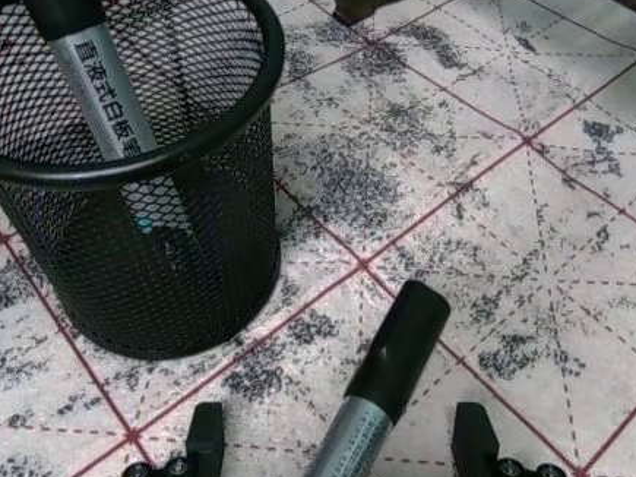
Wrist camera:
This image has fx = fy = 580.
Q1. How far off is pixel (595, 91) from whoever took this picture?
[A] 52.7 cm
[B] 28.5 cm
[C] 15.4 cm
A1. [B] 28.5 cm

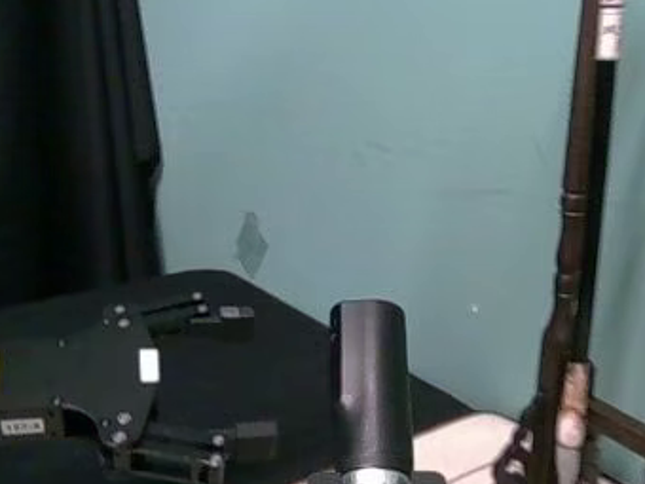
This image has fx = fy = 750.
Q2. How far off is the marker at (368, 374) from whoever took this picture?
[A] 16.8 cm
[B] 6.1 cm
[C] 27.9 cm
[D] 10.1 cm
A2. [A] 16.8 cm

